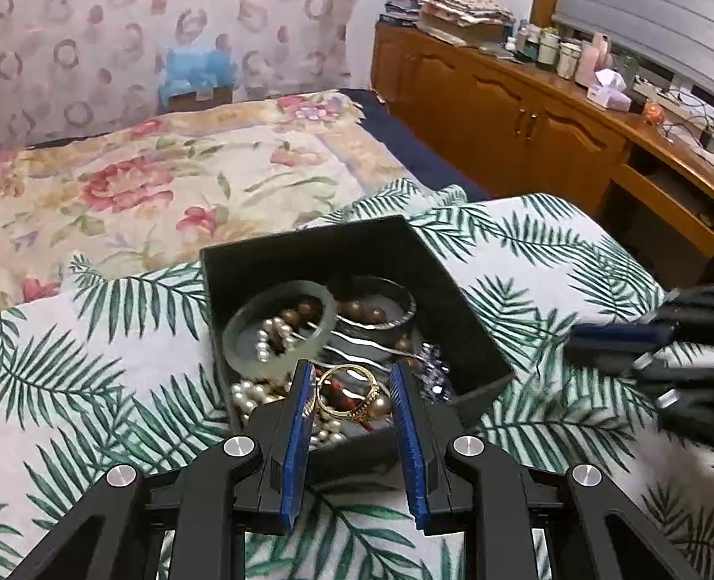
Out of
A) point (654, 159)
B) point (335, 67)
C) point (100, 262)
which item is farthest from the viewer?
point (335, 67)

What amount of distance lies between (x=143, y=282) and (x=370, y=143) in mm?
967

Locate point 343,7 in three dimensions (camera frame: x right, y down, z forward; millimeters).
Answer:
(-65, -1458, 1655)

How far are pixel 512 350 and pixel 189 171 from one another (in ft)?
3.020

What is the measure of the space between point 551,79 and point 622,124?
0.413 meters

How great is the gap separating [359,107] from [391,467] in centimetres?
130.2

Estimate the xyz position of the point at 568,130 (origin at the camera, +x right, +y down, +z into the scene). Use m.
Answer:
(0.718, -0.529, 1.108)

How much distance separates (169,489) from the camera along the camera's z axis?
0.070 meters

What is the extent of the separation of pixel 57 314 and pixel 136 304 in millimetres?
68

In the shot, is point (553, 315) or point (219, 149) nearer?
point (553, 315)

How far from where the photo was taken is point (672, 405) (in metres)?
0.125

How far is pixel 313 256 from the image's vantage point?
0.782ft

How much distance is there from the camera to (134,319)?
0.236m

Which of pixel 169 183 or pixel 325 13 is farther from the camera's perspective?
pixel 325 13

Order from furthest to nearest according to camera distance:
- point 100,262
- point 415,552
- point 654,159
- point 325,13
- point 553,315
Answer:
1. point 325,13
2. point 654,159
3. point 100,262
4. point 553,315
5. point 415,552

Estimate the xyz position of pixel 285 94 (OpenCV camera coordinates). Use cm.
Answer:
(-37.1, -101.6, 184.6)

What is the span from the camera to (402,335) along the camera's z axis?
0.232 meters

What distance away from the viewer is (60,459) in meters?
0.160

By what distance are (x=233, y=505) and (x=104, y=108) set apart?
2.061m

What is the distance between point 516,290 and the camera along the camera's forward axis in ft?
0.965

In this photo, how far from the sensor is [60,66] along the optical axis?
119.9cm

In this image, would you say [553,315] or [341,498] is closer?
[341,498]

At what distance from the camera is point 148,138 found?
1.024 meters
